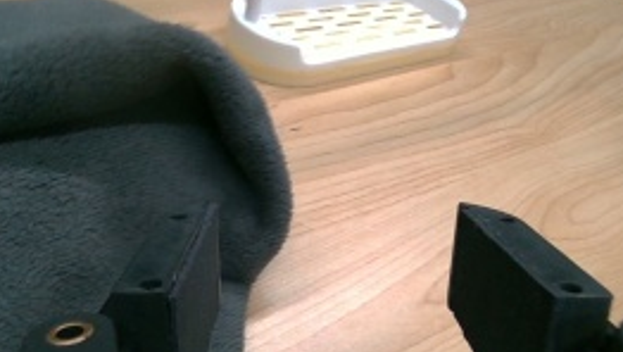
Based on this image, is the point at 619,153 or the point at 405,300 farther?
the point at 619,153

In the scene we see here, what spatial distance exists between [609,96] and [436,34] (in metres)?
0.125

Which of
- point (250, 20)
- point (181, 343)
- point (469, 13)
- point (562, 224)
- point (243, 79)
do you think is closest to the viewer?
point (181, 343)

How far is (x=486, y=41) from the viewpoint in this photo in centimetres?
38.3

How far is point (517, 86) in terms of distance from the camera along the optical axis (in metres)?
0.337

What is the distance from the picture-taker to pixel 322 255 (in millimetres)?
193

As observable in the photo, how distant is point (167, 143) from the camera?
0.150 m

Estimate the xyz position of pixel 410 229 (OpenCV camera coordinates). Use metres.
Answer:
(0.040, 0.022, 0.213)

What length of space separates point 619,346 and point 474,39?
34.7 centimetres

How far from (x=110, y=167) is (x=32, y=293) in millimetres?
39

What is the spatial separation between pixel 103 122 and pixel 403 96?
19.4cm

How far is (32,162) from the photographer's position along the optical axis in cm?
12.7

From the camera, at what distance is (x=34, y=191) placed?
0.125 metres

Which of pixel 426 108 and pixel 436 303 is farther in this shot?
pixel 426 108

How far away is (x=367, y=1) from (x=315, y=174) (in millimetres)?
177

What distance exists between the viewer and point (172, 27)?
0.445ft

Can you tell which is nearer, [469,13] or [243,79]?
[243,79]

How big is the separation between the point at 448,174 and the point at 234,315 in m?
0.136

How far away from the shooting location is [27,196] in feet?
0.407

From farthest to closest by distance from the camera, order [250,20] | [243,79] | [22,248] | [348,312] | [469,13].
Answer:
[469,13] > [250,20] > [348,312] > [243,79] > [22,248]

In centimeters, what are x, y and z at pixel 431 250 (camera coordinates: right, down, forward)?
(4.8, 3.0, 20.7)

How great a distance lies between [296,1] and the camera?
0.322 meters

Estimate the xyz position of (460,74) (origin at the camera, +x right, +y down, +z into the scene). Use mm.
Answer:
(92, -63, 333)
